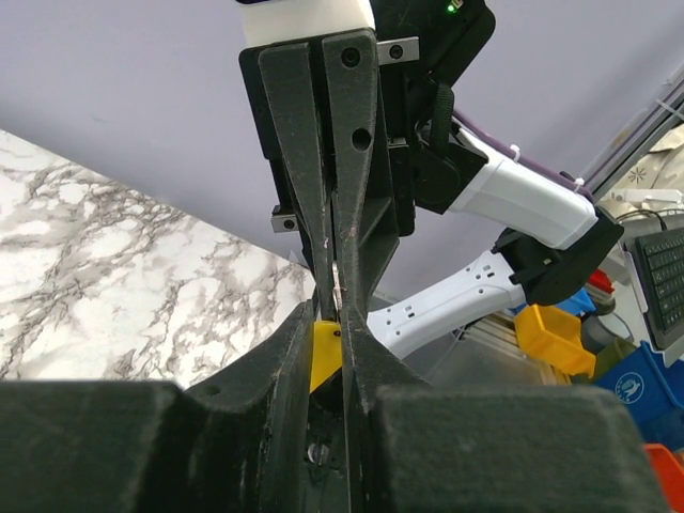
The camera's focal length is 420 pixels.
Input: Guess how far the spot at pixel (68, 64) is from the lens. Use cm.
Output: 67.4 cm
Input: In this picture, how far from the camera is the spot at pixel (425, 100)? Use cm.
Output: 27.8 cm
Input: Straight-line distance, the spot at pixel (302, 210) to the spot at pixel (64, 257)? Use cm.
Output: 56.8 cm
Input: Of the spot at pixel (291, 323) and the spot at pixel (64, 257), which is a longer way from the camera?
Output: the spot at pixel (64, 257)
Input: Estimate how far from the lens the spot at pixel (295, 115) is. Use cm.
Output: 17.6 cm
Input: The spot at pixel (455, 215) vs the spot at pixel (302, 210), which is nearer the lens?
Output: the spot at pixel (302, 210)
